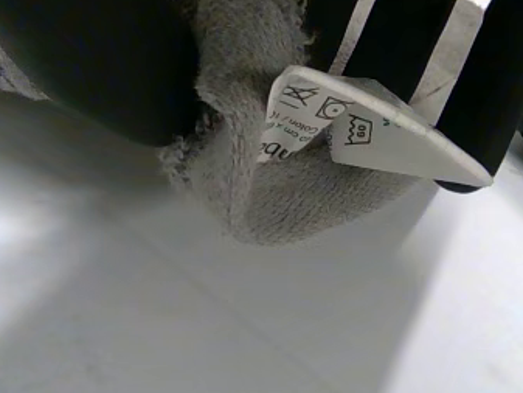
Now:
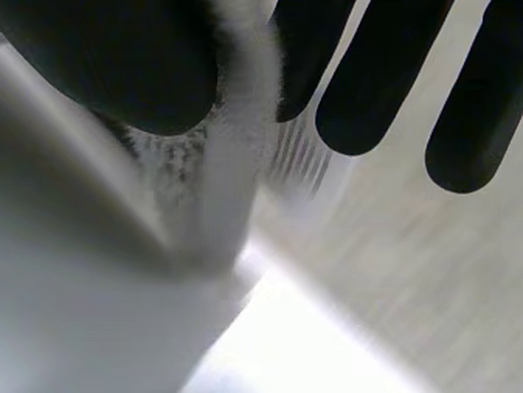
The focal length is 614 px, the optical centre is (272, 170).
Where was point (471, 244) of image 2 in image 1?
out of view
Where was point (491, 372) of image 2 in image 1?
out of view
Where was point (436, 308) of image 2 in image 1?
out of view
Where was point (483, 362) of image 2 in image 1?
out of view
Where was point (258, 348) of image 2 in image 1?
out of view
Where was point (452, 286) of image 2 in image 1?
out of view
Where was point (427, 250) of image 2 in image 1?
out of view
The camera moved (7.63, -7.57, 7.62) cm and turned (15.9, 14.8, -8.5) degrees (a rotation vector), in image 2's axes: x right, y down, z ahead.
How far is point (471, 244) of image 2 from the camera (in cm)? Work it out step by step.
In image 1: out of view, so can't triangulate
Depth by eye ≈ 52.8 cm
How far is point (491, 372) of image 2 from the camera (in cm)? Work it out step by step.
In image 1: out of view, so can't triangulate
Depth by eye ≈ 53.4 cm
